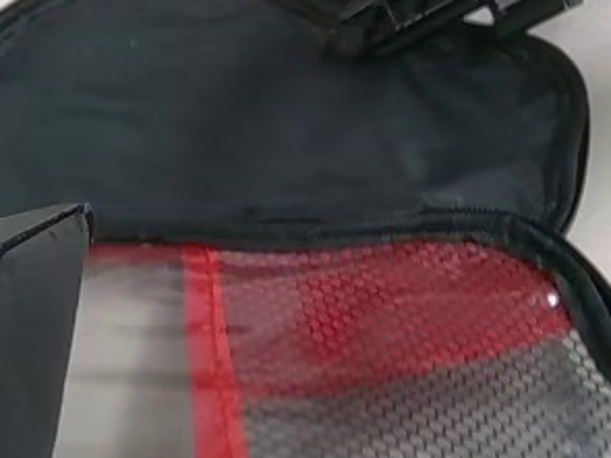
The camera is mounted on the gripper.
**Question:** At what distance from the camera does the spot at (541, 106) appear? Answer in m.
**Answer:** Depth: 0.321 m.

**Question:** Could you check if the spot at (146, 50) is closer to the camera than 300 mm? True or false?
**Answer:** false

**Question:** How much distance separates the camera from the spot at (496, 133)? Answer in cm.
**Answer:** The camera is 32.0 cm from the spot at (496, 133).

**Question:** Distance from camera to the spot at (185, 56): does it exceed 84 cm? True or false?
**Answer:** false

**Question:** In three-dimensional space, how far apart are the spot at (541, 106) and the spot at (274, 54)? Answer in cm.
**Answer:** Around 12.2 cm.

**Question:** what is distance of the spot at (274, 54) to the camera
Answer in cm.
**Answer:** Roughly 37.0 cm from the viewpoint.

